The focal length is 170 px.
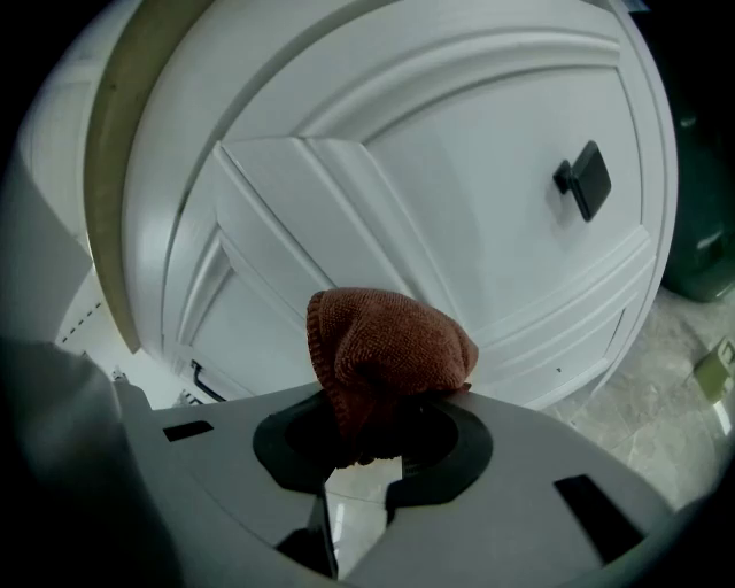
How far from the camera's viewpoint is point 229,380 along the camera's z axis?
0.18 meters

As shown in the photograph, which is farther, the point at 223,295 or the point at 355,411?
the point at 223,295

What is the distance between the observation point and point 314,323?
8.9 cm

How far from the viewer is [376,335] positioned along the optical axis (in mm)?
82

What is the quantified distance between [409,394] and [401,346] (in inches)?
1.01

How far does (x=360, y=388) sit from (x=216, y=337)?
0.508 ft

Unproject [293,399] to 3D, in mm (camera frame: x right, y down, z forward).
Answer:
(-35, 47, 66)

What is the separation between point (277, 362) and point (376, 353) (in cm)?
11.8

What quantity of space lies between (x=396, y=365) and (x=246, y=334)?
129 millimetres

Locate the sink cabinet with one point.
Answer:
[458, 172]

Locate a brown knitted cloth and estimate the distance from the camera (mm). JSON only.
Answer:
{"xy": [391, 350], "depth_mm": 79}

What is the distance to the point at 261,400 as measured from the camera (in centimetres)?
6.1

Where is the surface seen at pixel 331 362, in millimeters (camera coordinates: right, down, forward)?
(-21, 35, 82)

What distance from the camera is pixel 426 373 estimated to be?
0.08m

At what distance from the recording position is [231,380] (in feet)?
0.59

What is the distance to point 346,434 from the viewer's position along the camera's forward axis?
2.90 inches

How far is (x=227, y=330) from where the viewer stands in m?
0.12

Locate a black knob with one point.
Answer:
(586,179)
